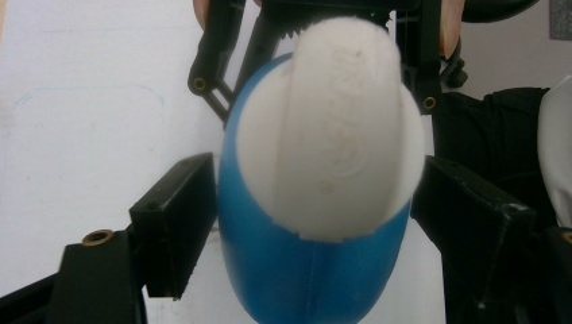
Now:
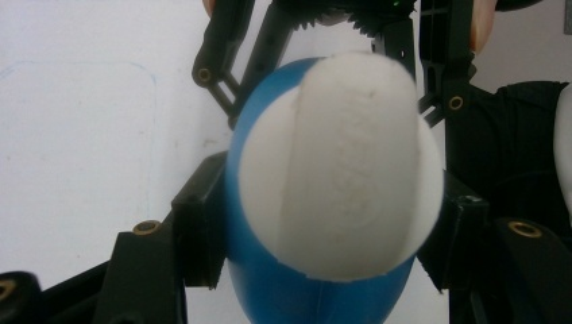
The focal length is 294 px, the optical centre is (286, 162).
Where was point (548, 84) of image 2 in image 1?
[531, 90]
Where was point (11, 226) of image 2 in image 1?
[32, 241]
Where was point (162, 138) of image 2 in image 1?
[171, 154]
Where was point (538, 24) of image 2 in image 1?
[524, 31]
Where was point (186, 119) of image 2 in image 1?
[193, 136]
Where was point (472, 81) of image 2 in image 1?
[462, 89]
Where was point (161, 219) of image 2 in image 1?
hidden
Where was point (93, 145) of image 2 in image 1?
[107, 163]
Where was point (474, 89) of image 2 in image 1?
[461, 97]
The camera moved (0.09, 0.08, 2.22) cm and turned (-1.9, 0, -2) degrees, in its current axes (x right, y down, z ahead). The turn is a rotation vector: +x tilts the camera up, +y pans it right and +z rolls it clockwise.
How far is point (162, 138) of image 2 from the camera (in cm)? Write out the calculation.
In image 1: (171, 154)
Lens distortion: small
With the camera's turn undone = (171, 154) rotated by (1.9, 0, 2) degrees = (171, 140)
Disparity in x = 171 - 162 = 9 px, too small to triangulate
Depth by eye ≈ 30.3 cm
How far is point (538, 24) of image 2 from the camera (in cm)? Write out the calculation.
In image 1: (524, 31)
Lens distortion: small
With the camera's turn undone = (524, 31) rotated by (1.9, 0, 2) degrees = (532, 28)
Disparity in x = 532 - 538 = -6 px, too small to triangulate
Depth by eye ≈ 104.1 cm
